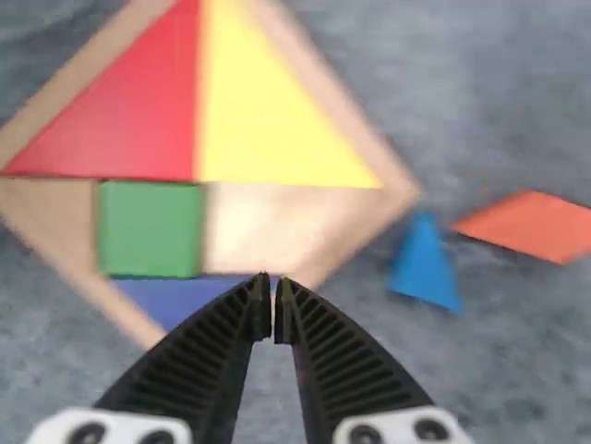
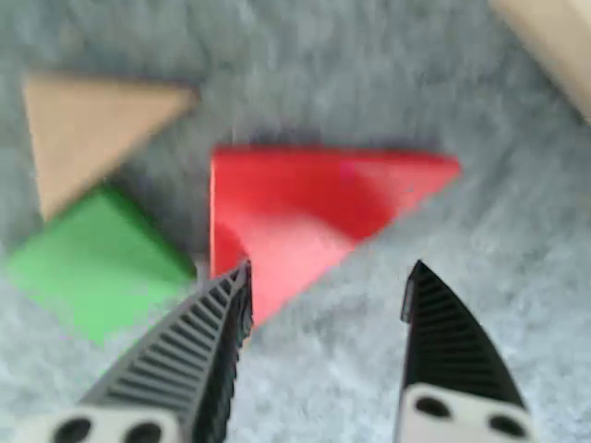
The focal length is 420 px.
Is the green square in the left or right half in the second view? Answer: Left.
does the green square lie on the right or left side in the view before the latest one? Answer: Left.
